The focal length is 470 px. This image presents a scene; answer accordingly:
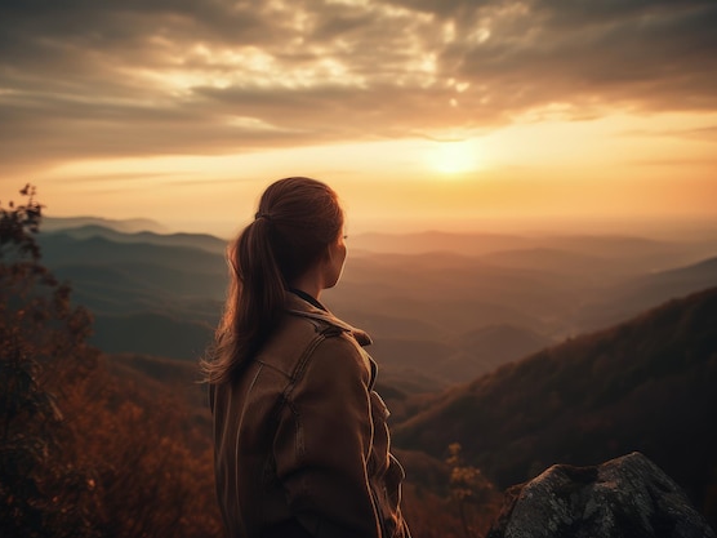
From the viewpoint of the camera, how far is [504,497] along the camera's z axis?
3934 mm

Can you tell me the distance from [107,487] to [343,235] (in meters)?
10.6

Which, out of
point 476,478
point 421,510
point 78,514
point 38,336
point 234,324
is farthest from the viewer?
point 476,478

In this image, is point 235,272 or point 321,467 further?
point 235,272

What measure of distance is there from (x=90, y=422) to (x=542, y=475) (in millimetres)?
16048

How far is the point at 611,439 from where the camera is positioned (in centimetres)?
3133

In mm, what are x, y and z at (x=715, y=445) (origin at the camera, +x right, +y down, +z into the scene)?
(19695, 9759, 25578)

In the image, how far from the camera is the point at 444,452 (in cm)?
4186

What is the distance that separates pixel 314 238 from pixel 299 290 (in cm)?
28

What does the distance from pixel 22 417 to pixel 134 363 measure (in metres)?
59.3

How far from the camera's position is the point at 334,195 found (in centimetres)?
256

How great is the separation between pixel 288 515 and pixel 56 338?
11224 mm

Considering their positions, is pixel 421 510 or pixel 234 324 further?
pixel 421 510

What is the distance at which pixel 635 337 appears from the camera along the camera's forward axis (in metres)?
43.9

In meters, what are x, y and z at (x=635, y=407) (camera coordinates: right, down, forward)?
(20.07, 10.01, 33.71)

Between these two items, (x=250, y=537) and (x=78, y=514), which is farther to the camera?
(x=78, y=514)

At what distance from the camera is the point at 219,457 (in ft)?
8.26

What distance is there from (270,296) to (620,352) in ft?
157

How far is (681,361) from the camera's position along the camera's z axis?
3744 cm

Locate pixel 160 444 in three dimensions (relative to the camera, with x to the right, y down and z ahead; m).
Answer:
(-7.69, 6.81, 18.40)

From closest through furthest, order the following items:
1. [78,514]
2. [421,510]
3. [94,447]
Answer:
[78,514], [94,447], [421,510]

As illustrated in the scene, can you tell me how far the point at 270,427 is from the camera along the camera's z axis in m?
2.10

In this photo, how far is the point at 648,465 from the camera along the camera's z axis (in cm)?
363
